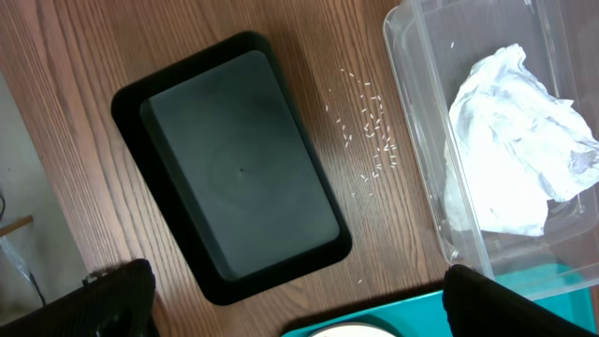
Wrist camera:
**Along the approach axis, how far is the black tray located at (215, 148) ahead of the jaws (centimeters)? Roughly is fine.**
Roughly 27 cm.

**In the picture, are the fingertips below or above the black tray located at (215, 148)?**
The fingertips appear below the black tray located at (215, 148) in the picture.

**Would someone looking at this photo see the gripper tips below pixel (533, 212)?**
Yes.

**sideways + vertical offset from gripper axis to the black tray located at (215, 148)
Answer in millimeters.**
Shift 103 mm to the left and 67 mm down.

